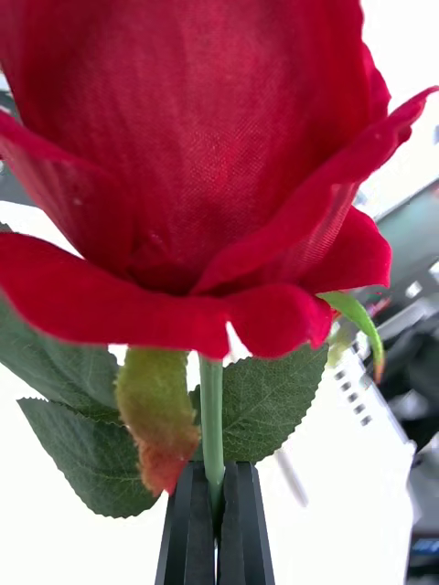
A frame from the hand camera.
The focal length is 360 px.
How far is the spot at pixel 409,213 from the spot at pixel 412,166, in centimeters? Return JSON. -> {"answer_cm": 48.7}
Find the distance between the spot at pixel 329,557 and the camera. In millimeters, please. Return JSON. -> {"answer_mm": 522}
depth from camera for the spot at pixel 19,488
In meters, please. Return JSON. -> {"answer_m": 0.280}
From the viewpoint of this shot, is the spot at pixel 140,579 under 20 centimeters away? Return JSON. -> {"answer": false}
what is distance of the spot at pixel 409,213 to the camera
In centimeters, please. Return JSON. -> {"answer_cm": 363.3}
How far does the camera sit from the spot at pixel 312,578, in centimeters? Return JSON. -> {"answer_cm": 46.9}
